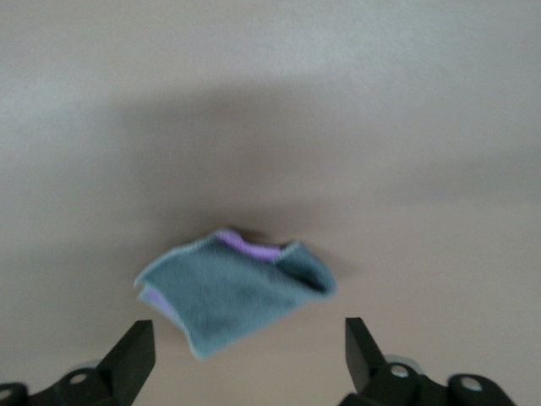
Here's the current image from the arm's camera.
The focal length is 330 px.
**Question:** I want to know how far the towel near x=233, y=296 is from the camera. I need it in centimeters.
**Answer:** roughly 33.6 centimeters

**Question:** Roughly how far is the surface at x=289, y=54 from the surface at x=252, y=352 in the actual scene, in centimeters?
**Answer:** roughly 31.2 centimeters

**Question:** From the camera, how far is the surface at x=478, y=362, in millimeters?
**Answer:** roughly 367 millimeters

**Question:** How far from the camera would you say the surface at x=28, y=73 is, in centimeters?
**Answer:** roughly 27.5 centimeters

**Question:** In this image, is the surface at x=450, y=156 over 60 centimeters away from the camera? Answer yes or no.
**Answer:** no

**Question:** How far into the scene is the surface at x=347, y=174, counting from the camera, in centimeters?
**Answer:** roughly 29.7 centimeters

